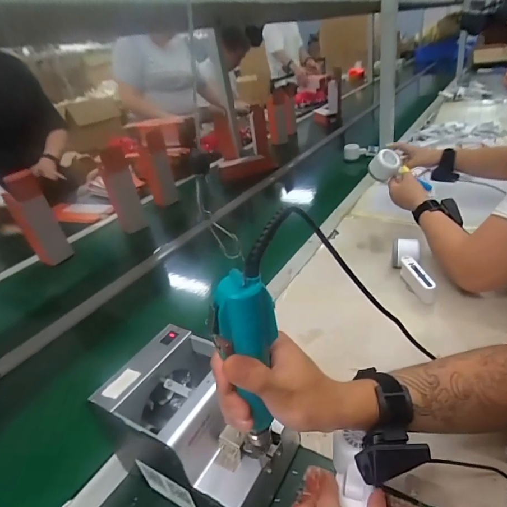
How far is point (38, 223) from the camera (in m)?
0.886
